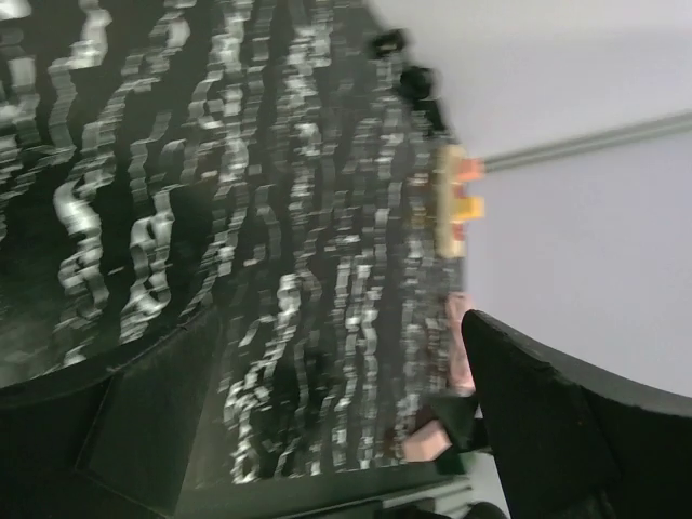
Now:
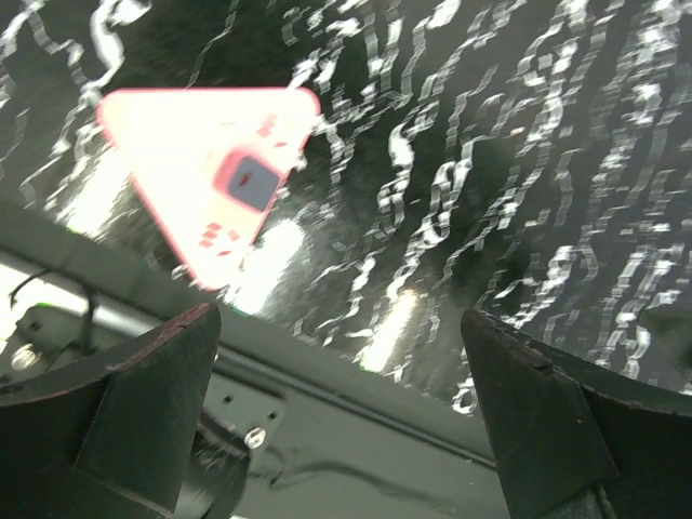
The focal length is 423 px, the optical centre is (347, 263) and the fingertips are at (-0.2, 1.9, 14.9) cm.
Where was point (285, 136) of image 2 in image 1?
out of view
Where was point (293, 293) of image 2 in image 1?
out of view
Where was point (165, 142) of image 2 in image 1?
out of view
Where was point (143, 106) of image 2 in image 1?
out of view
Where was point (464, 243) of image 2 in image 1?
[188, 302]
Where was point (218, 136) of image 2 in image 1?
out of view
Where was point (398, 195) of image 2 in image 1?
[90, 268]
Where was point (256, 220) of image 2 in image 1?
out of view
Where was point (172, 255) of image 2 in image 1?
out of view
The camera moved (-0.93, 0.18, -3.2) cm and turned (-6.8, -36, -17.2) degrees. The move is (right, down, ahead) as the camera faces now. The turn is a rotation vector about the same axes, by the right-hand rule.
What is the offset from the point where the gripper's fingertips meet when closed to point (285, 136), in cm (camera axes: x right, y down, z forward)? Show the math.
Match in image 1: out of view, so can't triangulate
Depth: about 28.6 cm
Right of the camera = (x - centre x) * depth / focal length = (285 - 347) * 28.6 / 423 = -4.2 cm
Down from the camera = (y - centre y) * depth / focal length = (136 - 263) * 28.6 / 423 = -8.6 cm
From the fingertips = (right, down, depth) - fingertips = (-4.2, -8.6, 28.6) - (-0.2, 1.9, 14.9) = (-4.0, -10.5, 13.7) cm
Would the fingertips close on that exact spot? no
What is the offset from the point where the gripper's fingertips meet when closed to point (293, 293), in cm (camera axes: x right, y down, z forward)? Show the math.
Match in image 1: out of view, so can't triangulate
Depth: about 34.2 cm
Right of the camera = (x - centre x) * depth / focal length = (293 - 347) * 34.2 / 423 = -4.4 cm
Down from the camera = (y - centre y) * depth / focal length = (293 - 263) * 34.2 / 423 = 2.4 cm
From the fingertips = (right, down, depth) - fingertips = (-4.4, 2.4, 34.2) - (-0.2, 1.9, 14.9) = (-4.2, 0.5, 19.3) cm
Would the fingertips close on that exact spot? no
